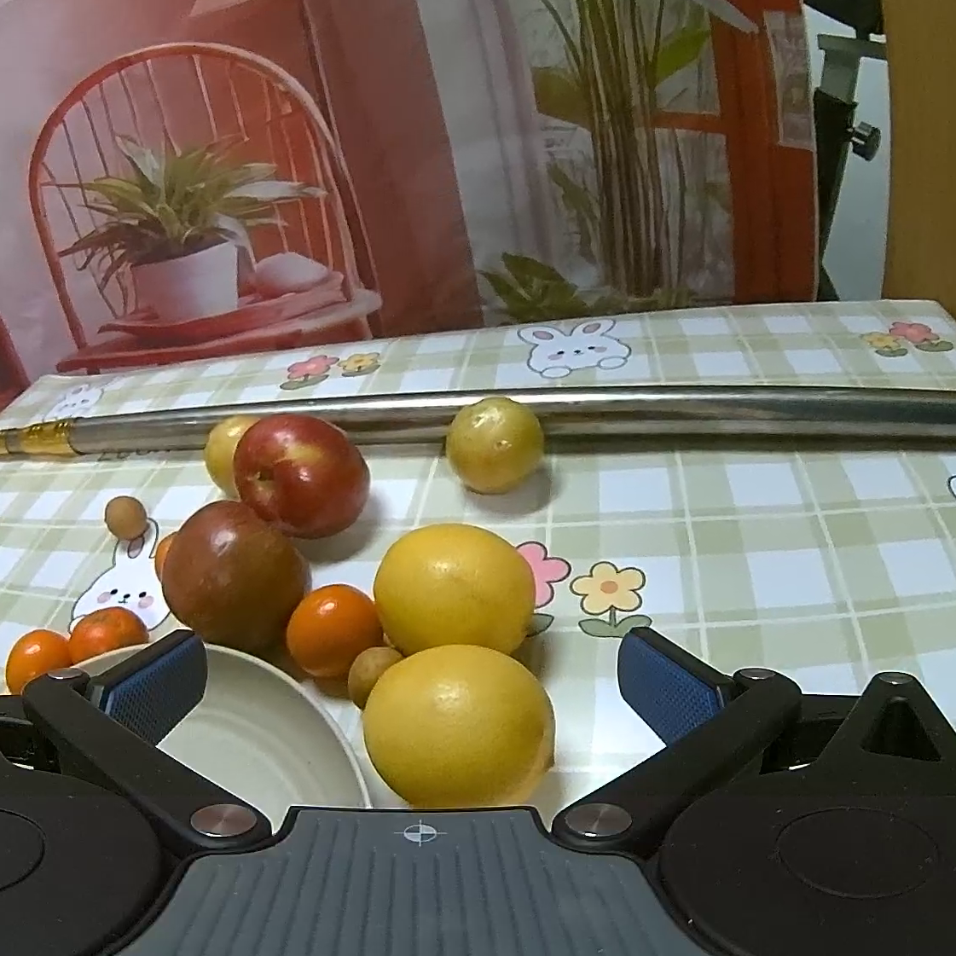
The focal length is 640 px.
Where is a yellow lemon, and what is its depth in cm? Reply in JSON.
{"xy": [495, 444], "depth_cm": 31.0}
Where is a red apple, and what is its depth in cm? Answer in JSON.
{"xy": [302, 475], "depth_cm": 30.5}
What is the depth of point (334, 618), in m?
0.246
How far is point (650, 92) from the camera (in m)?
0.527
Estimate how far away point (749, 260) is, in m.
0.621
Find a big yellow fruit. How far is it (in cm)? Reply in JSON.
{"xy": [458, 725], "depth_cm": 18.1}
